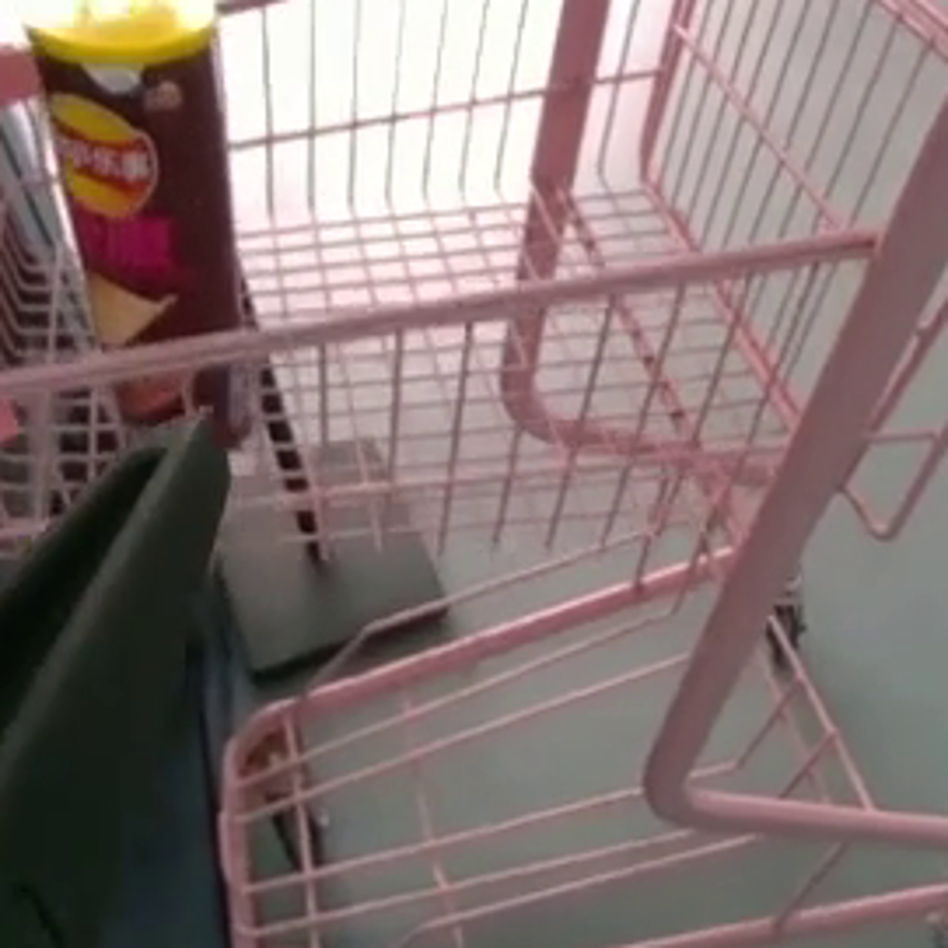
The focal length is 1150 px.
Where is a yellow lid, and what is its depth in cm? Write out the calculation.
Position in the image: (131, 22)
Opposite edges: (47, 20), (211, 20)
Size in the image = 211 - 47 = 164 px
True size ≈ 5.8 cm
Distance from the camera = focal length × true size / size in the image = 1150 × 5.8 / 164 = 40.7 cm
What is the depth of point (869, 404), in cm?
46.1
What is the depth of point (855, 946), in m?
1.03
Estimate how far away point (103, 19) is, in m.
0.42
